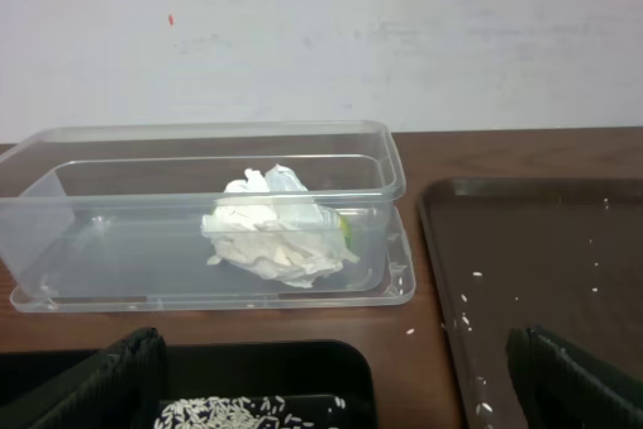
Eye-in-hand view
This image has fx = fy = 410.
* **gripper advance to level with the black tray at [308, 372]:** 11 cm
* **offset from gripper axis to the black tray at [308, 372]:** 2 cm left, 13 cm down
